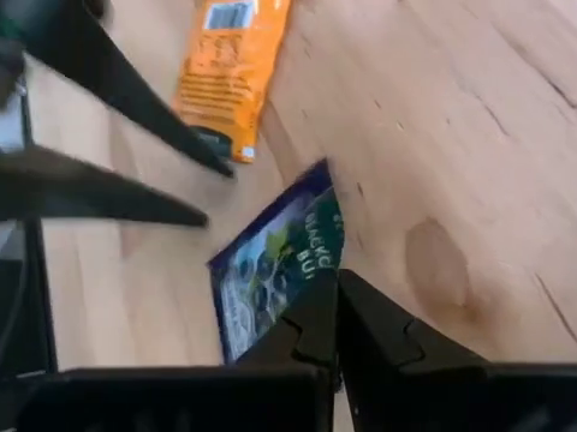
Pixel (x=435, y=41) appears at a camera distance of 111 mm.
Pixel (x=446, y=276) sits 102 mm from the camera.
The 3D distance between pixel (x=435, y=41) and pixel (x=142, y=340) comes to 181 mm.
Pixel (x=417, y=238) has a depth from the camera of 108 mm.
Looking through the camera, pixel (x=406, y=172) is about 112 mm away.
